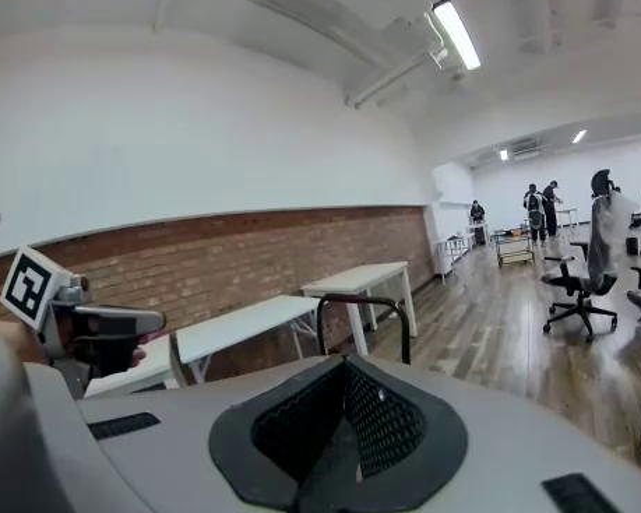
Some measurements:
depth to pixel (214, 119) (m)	1.3
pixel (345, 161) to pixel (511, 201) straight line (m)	4.9
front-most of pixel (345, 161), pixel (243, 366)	pixel (243, 366)
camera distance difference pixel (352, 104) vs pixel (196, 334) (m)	1.2
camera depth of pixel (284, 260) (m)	1.7
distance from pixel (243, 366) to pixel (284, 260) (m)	0.9
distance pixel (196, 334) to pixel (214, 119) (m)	1.4
